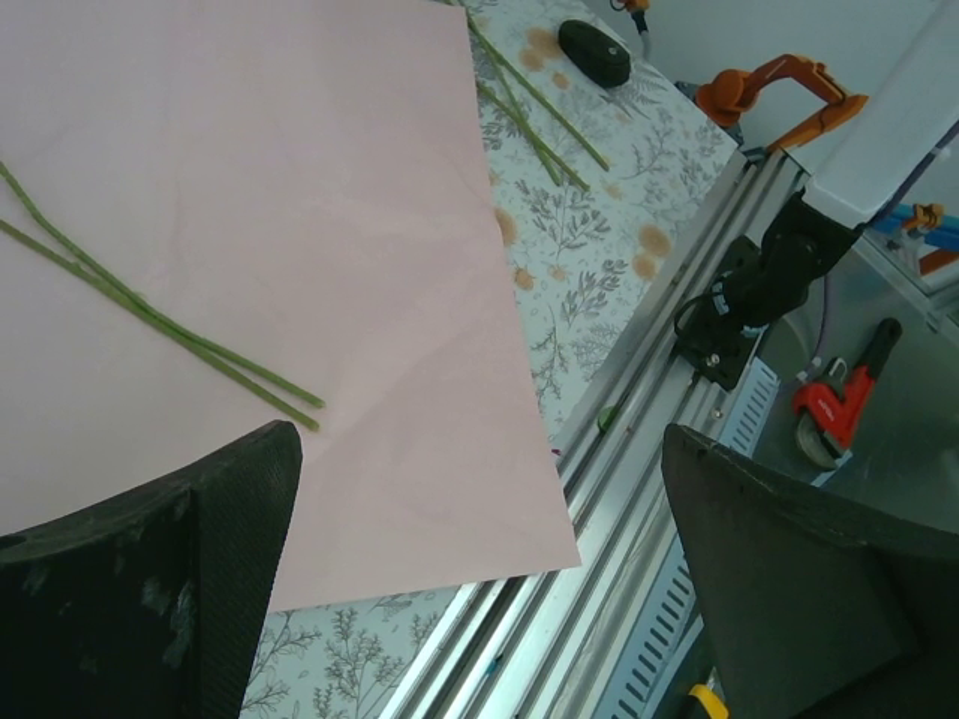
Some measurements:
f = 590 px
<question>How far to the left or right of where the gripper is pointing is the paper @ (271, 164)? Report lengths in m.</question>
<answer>Left 0.163 m</answer>
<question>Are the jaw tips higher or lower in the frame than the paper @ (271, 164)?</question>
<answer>Lower</answer>
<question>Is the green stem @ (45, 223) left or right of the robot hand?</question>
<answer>Left</answer>
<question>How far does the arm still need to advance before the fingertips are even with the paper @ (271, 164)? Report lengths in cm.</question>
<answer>Approx. 32.7 cm</answer>
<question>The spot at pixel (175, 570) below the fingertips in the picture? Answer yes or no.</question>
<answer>Yes</answer>
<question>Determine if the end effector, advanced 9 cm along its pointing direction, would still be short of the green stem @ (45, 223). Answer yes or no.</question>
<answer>Yes</answer>
